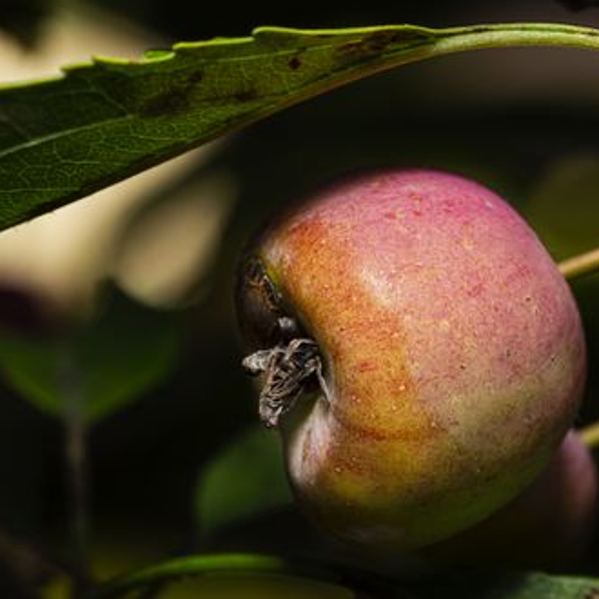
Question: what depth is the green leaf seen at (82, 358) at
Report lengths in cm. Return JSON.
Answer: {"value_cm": 27.1}

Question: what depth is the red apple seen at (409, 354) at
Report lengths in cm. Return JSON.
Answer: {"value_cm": 17.4}

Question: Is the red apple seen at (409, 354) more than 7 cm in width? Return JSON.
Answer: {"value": false}

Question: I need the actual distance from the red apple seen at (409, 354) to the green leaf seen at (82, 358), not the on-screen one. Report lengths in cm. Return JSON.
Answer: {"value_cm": 10.3}

